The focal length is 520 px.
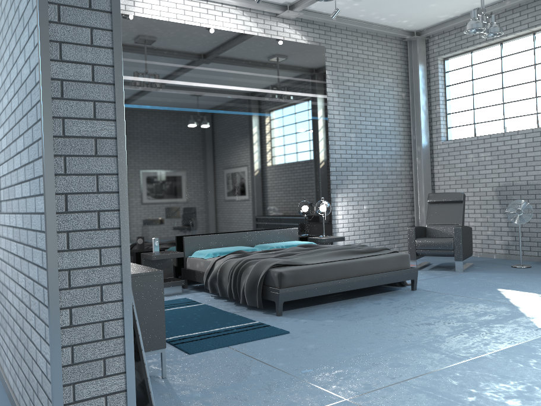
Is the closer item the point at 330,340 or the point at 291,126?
the point at 330,340

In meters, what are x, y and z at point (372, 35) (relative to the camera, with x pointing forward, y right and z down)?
(9.09, 1.79, -2.93)

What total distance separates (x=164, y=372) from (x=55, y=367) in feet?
4.78

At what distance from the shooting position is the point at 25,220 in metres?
2.38

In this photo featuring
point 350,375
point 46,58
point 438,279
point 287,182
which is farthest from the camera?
point 287,182

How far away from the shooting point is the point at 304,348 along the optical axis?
386cm

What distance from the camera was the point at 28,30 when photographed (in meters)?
2.15

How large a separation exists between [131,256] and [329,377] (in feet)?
13.0

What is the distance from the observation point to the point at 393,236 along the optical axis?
9288mm

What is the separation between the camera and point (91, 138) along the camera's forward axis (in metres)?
2.03

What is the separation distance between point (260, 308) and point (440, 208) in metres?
3.92

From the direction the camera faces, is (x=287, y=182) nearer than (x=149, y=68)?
No

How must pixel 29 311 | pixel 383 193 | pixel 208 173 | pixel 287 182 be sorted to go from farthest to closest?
pixel 383 193 > pixel 287 182 > pixel 208 173 > pixel 29 311

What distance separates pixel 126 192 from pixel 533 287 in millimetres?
5222

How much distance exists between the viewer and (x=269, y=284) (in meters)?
5.11

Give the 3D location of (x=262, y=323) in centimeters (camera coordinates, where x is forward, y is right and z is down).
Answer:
(462, -7, 106)

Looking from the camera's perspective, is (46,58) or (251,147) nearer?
(46,58)

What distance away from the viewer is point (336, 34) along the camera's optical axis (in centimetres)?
864

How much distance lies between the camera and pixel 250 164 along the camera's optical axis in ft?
24.6

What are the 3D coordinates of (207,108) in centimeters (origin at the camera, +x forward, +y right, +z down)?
(715, -86, -130)

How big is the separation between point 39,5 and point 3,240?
1.70m

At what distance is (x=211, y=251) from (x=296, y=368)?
3282 mm

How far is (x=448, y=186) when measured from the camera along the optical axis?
919cm
